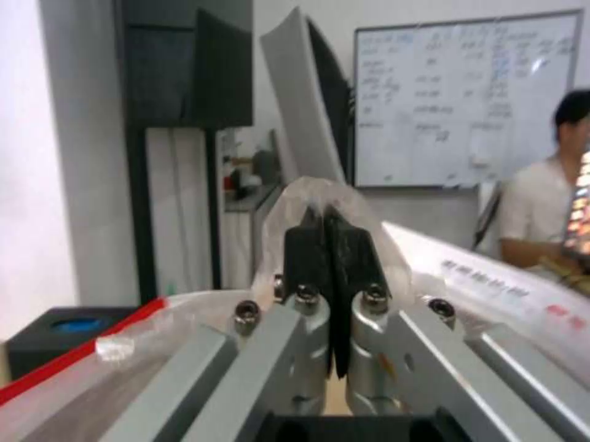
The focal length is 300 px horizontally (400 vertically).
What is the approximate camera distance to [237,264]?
185.4 centimetres

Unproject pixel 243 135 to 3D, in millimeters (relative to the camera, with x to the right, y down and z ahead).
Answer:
(-483, -552, 2734)

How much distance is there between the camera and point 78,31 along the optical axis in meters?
0.699

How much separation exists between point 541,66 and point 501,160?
55.9cm

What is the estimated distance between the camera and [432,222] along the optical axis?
2.678 m

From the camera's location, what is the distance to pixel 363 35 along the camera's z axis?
2283 mm

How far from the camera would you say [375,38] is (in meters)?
2.278

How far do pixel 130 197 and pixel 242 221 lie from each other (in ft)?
3.473

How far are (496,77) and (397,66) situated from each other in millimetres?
745

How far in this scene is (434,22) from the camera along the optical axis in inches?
88.99

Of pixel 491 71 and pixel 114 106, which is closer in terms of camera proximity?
pixel 114 106

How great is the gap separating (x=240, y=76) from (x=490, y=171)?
2.142 m

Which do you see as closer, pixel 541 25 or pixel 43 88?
pixel 43 88

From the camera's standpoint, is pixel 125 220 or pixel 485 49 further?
pixel 485 49

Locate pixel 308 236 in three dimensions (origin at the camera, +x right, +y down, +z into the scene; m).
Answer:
(0.005, 0.006, 0.128)

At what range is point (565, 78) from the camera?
2.223m

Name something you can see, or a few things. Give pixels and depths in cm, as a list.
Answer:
- whiteboard (464, 98): 231.3 cm

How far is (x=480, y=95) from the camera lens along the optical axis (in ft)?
7.547
